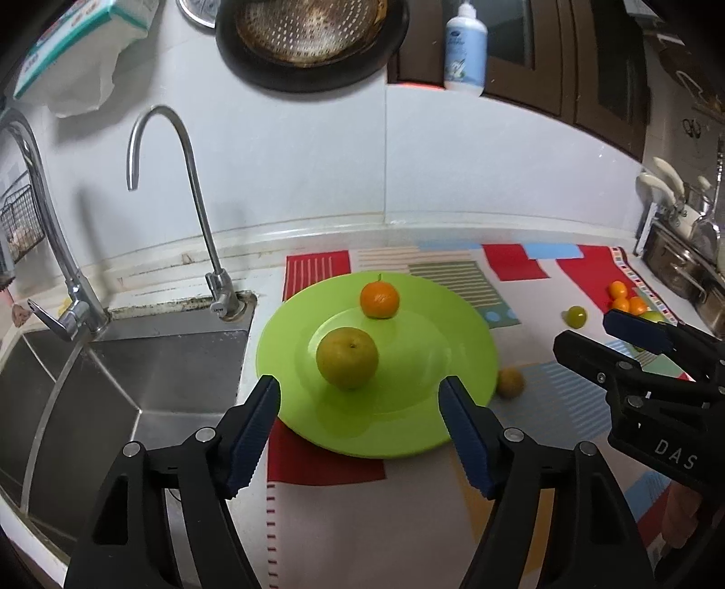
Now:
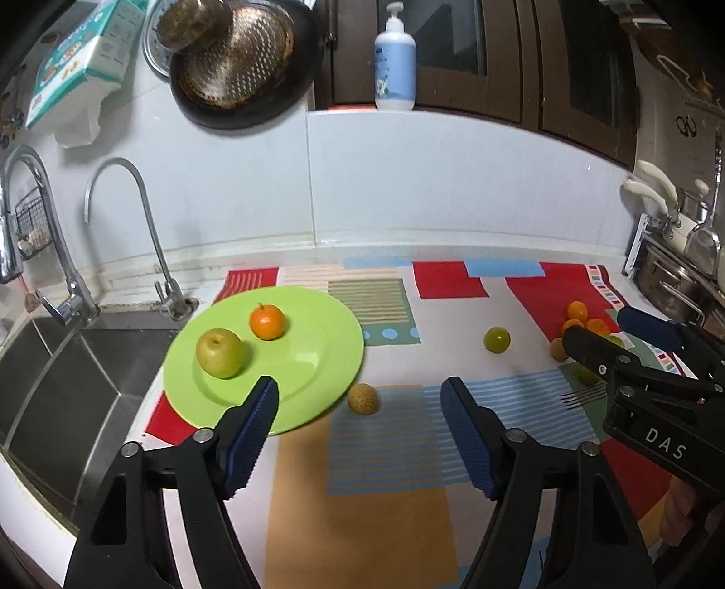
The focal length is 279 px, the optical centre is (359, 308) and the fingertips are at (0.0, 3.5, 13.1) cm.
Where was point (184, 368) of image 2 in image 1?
[287, 374]
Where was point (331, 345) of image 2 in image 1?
[455, 331]
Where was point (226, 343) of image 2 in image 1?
[362, 346]
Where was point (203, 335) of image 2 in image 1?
[326, 337]
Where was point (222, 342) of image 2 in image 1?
[359, 346]
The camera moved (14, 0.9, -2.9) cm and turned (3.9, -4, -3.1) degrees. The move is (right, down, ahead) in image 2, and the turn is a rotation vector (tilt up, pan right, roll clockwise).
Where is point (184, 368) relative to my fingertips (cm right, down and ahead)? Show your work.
Match in image 1: (287, 374)
Lens distortion: too large to triangulate
Depth ≈ 25.0 cm
Right of the camera ≈ -18.7 cm
Down from the camera ≈ 6.4 cm
From the fingertips = (right, down, depth) - fingertips = (-18.7, 6.4, 25.0) - (0.0, 3.5, 13.1) = (-18.7, 2.9, 11.9) cm
Between the fingers? no
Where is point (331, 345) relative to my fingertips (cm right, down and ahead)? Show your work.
Match in image 1: (455, 331)
Lens distortion: small
Corrected for the turn = (455, 331) rotated by (-3.9, 4, 3.1) degrees = (476, 357)
Parallax in x = 476 - 331 = 145 px
Pixels from centre = 476 - 359 = 117 px
Depth = (focal length × move right - pixels from centre × move ahead) / parallax = (279 × 14 - 117 × (-2.9)) / 145 = (3906 - (-339.3)) / 145 = 4245.3 / 145 = 29.3 cm
Right of the camera = (x - centre x) × depth / focal length = (331 - 359) × 29.3 / 279 = -2.9 cm
Down from the camera = (y - centre y) × depth / focal length = (345 - 308) × 29.3 / 279 = 3.9 cm
From the fingertips = (right, down, depth) - fingertips = (-2.9, 3.9, 29.3) - (0.0, 3.5, 13.1) = (-2.9, 0.4, 16.2) cm
Between the fingers? no
